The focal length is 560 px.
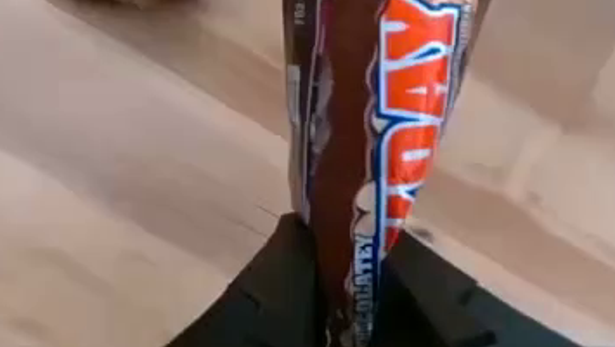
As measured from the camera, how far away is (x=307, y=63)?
0.076 meters

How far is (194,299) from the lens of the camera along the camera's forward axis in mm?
169

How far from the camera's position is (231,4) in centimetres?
15.7

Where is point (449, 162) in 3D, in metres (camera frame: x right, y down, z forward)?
(0.042, -0.004, 0.169)

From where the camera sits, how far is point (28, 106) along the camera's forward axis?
0.157 m

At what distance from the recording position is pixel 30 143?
0.519ft

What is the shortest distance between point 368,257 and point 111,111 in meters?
0.106

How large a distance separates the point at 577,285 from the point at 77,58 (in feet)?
0.541

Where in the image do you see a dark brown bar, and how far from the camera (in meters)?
(381, 73), 0.073 meters

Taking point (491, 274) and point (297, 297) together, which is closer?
point (297, 297)

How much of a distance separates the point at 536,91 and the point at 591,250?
0.053 meters

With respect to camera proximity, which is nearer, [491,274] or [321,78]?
[321,78]

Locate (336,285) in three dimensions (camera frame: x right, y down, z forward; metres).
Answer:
(0.004, 0.016, 0.081)

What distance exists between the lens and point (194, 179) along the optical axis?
164mm

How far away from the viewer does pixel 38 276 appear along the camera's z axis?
164 millimetres

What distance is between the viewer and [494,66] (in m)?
0.165

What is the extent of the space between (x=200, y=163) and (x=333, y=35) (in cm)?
9.8
